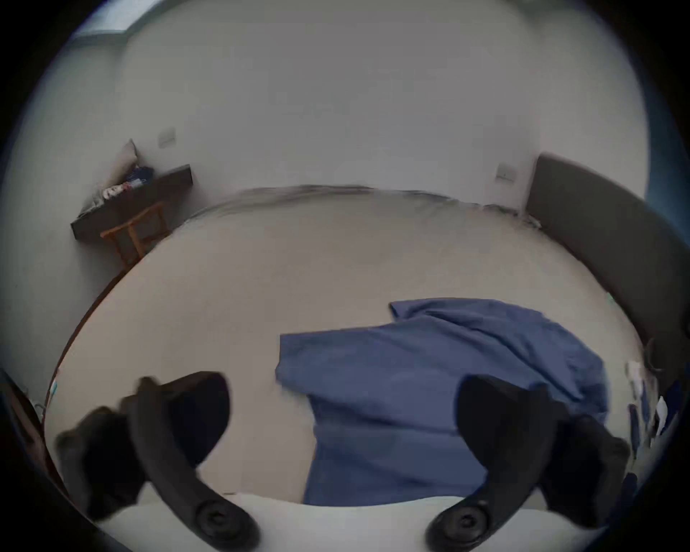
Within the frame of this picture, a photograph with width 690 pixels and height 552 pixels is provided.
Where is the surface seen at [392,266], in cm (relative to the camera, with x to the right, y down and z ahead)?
(10.8, -2.5, 46.0)

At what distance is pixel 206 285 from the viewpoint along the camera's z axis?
0.39 metres

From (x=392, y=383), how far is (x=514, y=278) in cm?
46.5

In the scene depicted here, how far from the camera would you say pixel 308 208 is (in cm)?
75.3

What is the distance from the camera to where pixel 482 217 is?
814mm

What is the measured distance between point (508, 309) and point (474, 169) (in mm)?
1013

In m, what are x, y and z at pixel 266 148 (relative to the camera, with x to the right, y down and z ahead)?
(-0.429, -0.698, 0.913)

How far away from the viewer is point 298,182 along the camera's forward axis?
1042mm

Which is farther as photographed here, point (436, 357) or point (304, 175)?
point (304, 175)

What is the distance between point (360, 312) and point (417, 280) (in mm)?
158

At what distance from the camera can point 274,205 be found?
0.80 meters

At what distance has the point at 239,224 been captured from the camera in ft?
2.11

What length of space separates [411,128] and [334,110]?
1.321 ft

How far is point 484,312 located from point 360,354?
0.26 m

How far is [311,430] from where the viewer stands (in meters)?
0.19

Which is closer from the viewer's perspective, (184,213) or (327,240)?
(327,240)

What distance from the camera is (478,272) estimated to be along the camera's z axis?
452mm

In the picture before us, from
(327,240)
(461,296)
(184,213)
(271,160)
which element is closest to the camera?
(461,296)

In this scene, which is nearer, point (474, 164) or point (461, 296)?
point (461, 296)

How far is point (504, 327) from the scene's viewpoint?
0.29 m

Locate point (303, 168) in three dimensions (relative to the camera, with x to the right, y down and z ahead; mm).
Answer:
(-226, -587, 992)

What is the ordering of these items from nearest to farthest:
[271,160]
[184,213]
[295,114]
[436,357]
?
[436,357]
[295,114]
[271,160]
[184,213]

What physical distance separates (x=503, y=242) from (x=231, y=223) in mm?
1009
